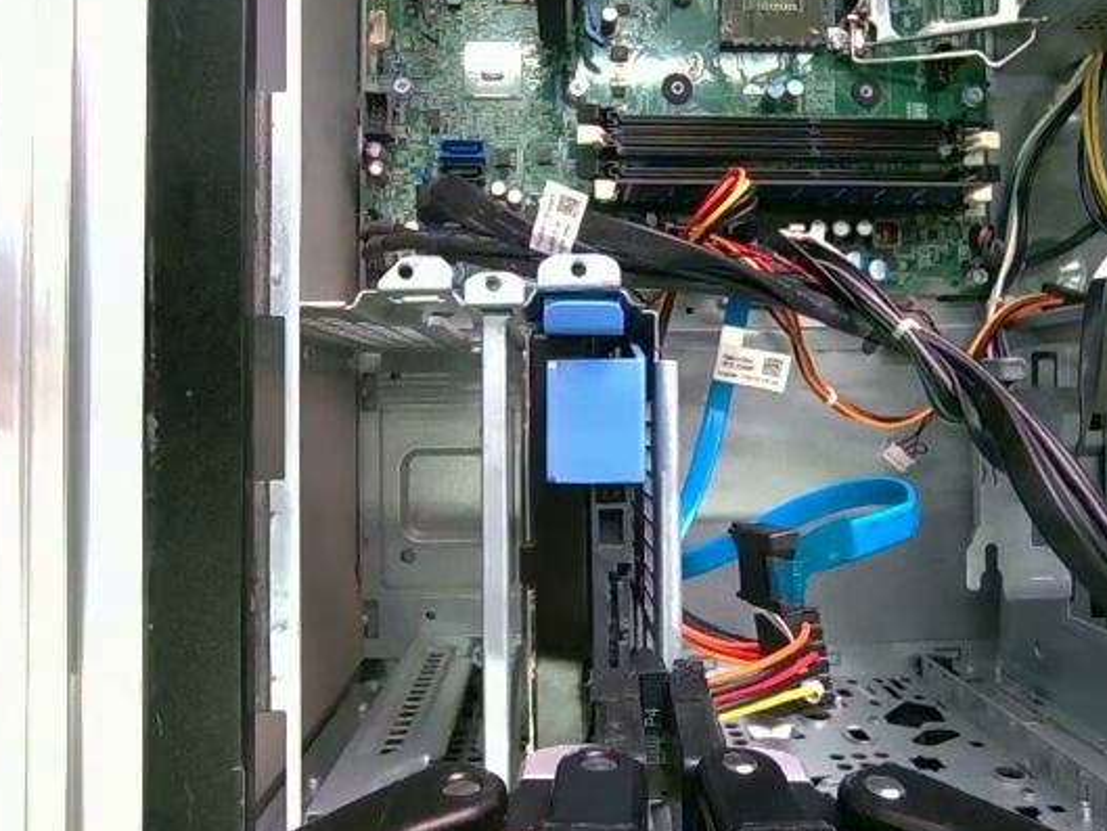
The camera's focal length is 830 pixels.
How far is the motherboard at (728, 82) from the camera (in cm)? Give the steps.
Real span ≈ 24.2 cm
Edges: (365, 82), (984, 82)
Apparent span = 984 − 365 = 619 px
Distance from the camera = focal length × real span ÷ apparent span = 830 × 24.2 ÷ 619 = 32.4 cm
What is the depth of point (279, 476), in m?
0.16
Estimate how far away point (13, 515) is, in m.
0.32
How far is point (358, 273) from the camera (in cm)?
30.4
